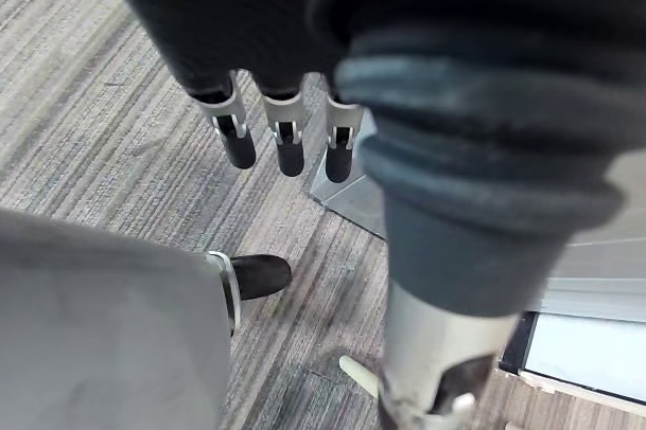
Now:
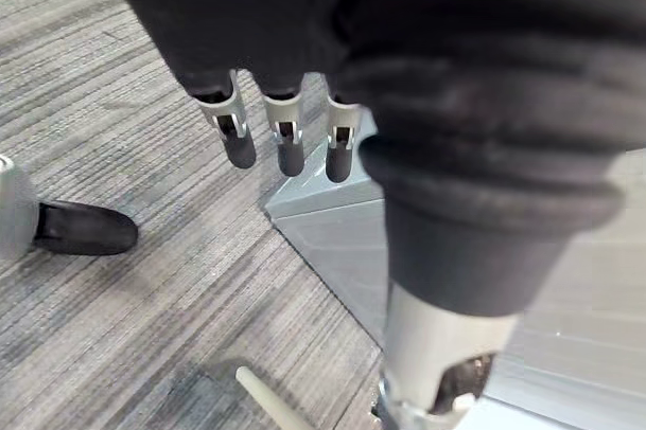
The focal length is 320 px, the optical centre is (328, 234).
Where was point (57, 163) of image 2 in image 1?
[115, 222]
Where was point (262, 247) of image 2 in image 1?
[322, 233]
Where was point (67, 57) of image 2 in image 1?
[85, 122]
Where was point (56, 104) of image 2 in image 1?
[93, 169]
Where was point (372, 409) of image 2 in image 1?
[499, 364]
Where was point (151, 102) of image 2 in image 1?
[170, 132]
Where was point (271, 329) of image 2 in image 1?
[360, 312]
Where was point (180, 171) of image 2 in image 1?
[220, 187]
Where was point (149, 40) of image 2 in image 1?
[146, 73]
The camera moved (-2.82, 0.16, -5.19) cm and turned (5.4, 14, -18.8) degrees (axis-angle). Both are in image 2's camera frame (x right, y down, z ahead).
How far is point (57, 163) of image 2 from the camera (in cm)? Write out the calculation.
Match in image 1: (115, 222)
Lens distortion: small
Corrected for the turn = (115, 222) rotated by (-5.4, -14, 18.8) degrees = (-3, 155)
Shift in x = -3 - 57 = -60 px
Pixels from centre = -3 - 328 = -331 px
Depth = (focal length * move right - pixels from centre * move ahead) / shift = (320 * (-2.82) - (-331) * (-5.19)) / (-60) = (-902.4 - 1717.89) / (-60) = -2620.29 / (-60) = 43.7 cm
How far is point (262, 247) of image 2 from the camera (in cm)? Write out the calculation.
Match in image 1: (322, 233)
Lens distortion: small
Corrected for the turn = (322, 233) rotated by (-5.4, -14, 18.8) degrees = (239, 248)
Shift in x = 239 - 262 = -23 px
Pixels from centre = 239 - 328 = -89 px
Depth = (focal length * move right - pixels from centre * move ahead) / shift = (320 * (-2.82) - (-89) * (-5.19)) / (-23) = (-902.4 - 461.91) / (-23) = -1364.31 / (-23) = 59.3 cm
